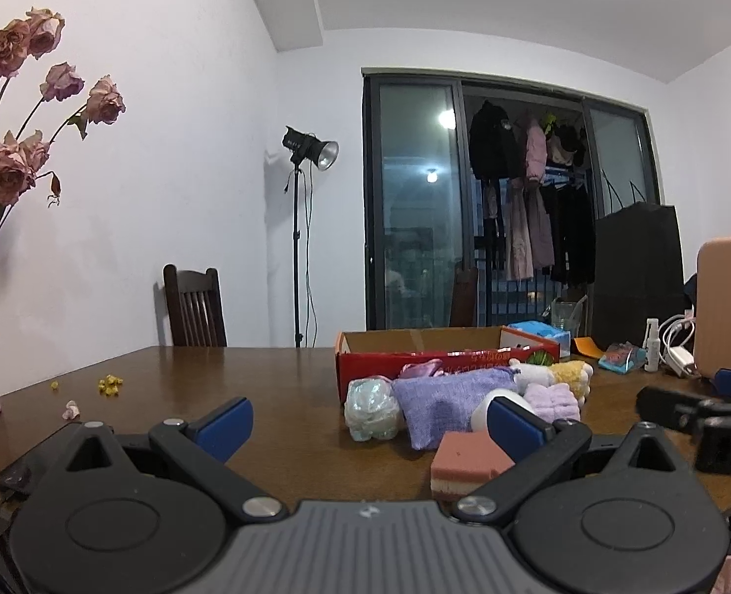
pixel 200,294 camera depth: 1203 mm
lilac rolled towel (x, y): 553,400
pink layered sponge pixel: 467,461
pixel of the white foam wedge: Not in frame
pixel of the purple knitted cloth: 442,405
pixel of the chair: 196,306
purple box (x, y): Not visible
